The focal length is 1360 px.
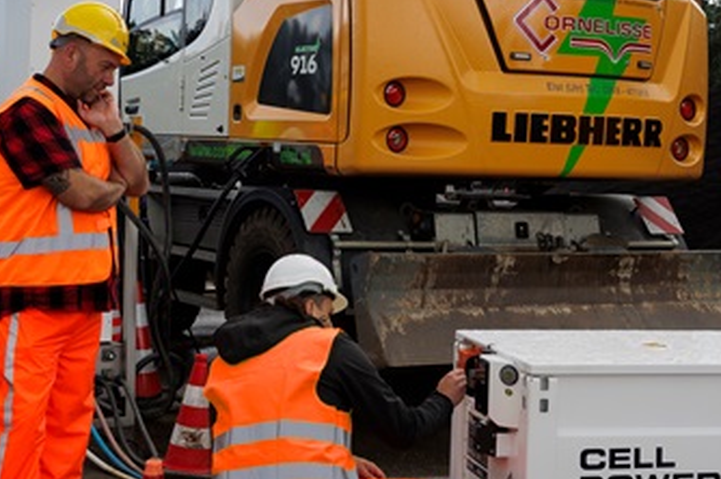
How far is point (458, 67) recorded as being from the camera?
22.1 ft

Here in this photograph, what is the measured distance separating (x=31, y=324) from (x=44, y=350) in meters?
0.10

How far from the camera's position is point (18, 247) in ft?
14.5

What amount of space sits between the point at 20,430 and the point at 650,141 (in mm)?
4077

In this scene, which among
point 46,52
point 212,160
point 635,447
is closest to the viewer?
point 635,447

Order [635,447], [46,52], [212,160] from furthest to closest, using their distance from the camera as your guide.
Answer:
[212,160] > [46,52] > [635,447]

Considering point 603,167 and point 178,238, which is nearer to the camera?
point 603,167

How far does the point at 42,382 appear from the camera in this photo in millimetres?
4409

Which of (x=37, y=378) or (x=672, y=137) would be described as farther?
(x=672, y=137)

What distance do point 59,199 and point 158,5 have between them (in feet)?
14.9

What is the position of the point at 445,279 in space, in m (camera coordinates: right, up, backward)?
(0.42, -0.20, -6.85)

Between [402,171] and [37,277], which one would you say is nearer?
[37,277]

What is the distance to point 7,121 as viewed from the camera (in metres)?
4.36

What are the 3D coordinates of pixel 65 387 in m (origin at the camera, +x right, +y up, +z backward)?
(-0.98, -0.49, -4.53)

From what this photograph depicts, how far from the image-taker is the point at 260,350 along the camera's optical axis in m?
4.00

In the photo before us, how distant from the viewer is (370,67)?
21.7 ft

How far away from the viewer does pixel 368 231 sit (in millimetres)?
7173

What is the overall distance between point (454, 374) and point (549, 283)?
2790 millimetres

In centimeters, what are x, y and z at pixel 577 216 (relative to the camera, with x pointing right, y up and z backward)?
(118, 13, -751)

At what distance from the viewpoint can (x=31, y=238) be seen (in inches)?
174

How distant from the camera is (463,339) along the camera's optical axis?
4.65m

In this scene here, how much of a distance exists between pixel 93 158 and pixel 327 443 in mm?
1341

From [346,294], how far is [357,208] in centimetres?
59
